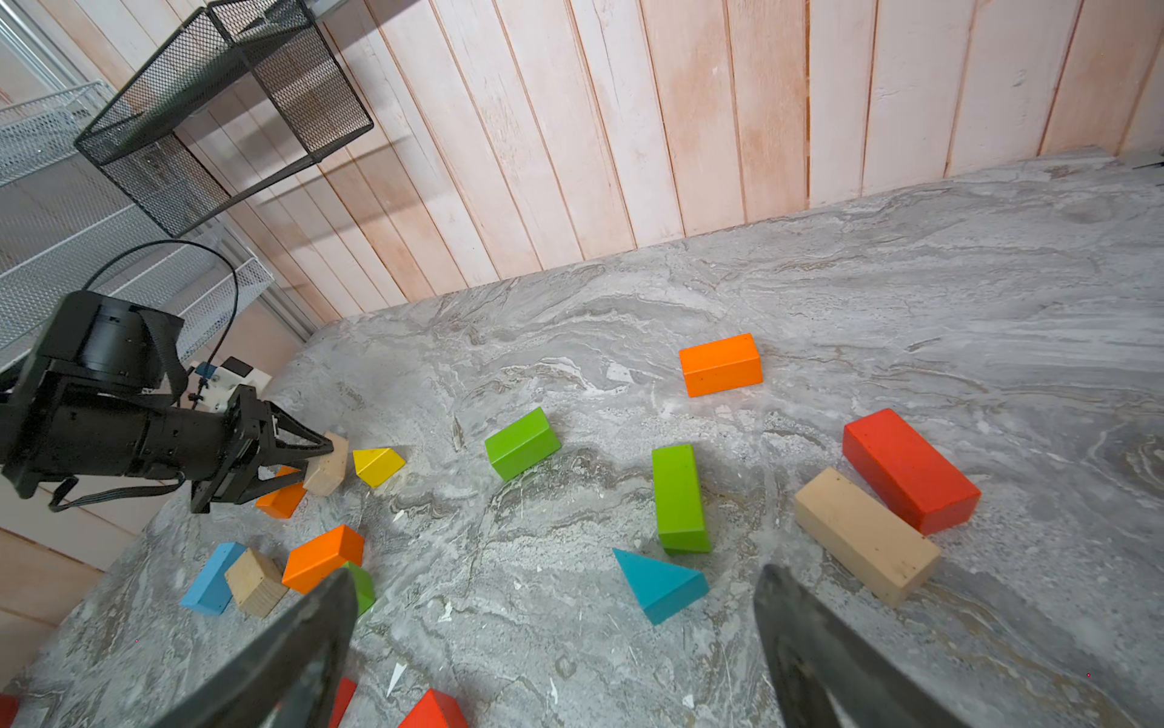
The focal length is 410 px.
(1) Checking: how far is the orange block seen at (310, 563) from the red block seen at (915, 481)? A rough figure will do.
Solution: 0.45 m
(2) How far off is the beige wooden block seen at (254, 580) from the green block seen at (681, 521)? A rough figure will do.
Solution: 0.40 m
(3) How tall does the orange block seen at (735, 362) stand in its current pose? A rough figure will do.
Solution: 0.03 m
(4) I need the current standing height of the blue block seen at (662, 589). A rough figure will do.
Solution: 0.03 m
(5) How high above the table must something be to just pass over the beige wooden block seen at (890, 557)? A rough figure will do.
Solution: 0.03 m
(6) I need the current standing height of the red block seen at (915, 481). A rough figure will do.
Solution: 0.03 m
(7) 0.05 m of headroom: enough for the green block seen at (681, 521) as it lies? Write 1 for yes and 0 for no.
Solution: 1
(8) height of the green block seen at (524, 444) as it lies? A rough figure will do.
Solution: 0.03 m
